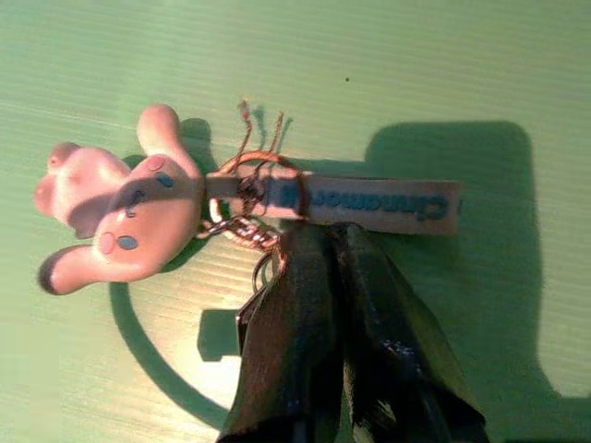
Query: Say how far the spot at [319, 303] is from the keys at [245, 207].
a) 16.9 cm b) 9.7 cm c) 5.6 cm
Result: c
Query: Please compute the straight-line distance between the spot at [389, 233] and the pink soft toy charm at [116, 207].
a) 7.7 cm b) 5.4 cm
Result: a
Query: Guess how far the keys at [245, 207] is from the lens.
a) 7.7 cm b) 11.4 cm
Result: b
